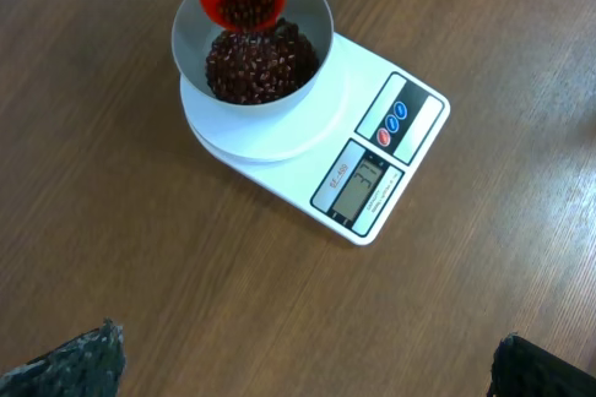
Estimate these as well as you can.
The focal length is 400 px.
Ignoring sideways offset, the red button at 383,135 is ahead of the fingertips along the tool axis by 10.5 in.
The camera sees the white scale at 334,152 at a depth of 13.3 in.
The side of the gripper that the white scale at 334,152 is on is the right.
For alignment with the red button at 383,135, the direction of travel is right.
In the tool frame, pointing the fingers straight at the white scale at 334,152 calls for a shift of 0.7 in to the right and 1.2 in down.
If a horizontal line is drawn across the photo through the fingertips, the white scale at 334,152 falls above it.
